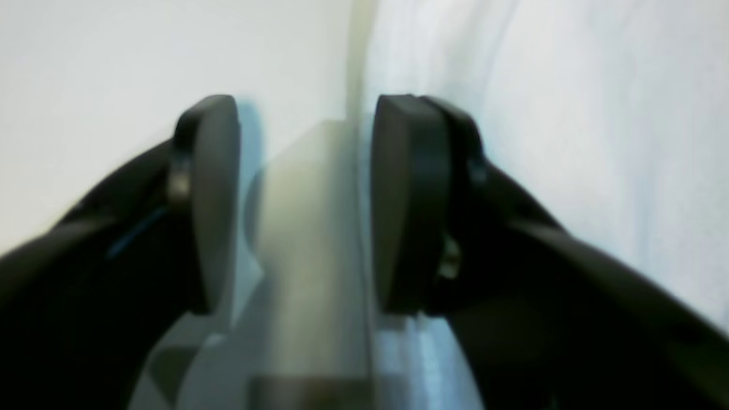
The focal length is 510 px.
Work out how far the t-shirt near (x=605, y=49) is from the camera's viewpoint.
approximately 14.1 cm
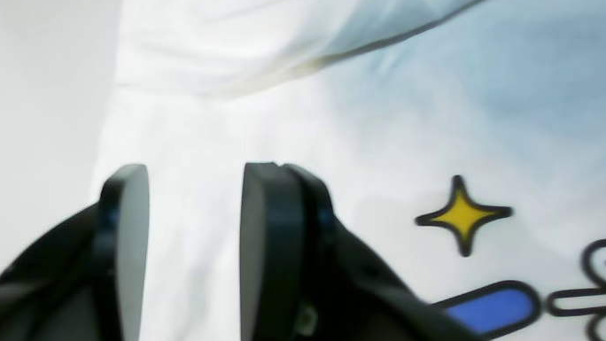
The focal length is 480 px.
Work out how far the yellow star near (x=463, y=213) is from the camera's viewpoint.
approximately 20.3 cm
